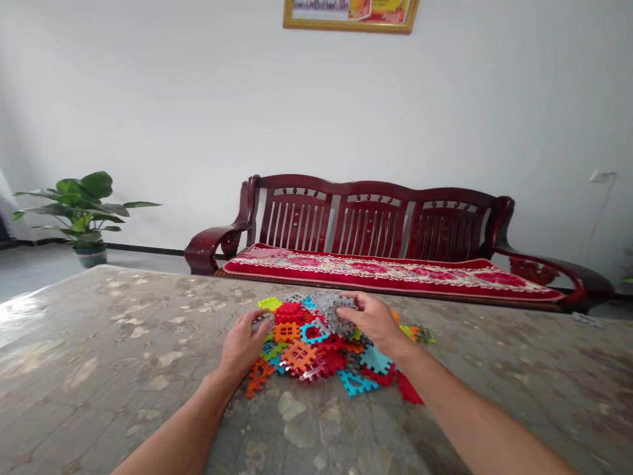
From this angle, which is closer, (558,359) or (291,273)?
(558,359)

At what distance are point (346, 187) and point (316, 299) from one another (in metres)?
1.15

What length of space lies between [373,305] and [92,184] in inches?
76.46

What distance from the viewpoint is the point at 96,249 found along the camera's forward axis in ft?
4.94

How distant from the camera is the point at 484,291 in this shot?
3.281 ft

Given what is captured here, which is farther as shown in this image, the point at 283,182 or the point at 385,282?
the point at 283,182

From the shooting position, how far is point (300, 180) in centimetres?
132.8

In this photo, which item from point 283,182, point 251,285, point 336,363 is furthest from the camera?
point 283,182

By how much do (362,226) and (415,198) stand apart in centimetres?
42.8

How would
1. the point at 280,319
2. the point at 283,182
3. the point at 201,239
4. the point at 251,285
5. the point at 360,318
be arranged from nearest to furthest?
the point at 360,318, the point at 280,319, the point at 251,285, the point at 201,239, the point at 283,182

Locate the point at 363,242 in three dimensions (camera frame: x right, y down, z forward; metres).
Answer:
(0.321, 0.044, 1.425)

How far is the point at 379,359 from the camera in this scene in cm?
39.1

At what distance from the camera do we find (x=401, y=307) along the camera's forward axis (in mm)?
602

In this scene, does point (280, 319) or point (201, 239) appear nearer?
point (280, 319)

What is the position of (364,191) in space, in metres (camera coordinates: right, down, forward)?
(0.322, -0.410, 1.393)

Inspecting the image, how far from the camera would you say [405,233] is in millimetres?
1449

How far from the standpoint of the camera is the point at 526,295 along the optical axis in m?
1.01

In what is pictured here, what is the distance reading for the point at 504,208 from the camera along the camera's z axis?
4.370 feet

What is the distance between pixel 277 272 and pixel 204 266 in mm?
320

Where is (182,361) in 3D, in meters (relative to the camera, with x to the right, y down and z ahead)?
(-0.236, 0.289, 0.362)

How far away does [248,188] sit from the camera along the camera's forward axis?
1314 millimetres

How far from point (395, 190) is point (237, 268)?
117.0 cm

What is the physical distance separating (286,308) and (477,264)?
145.0 cm
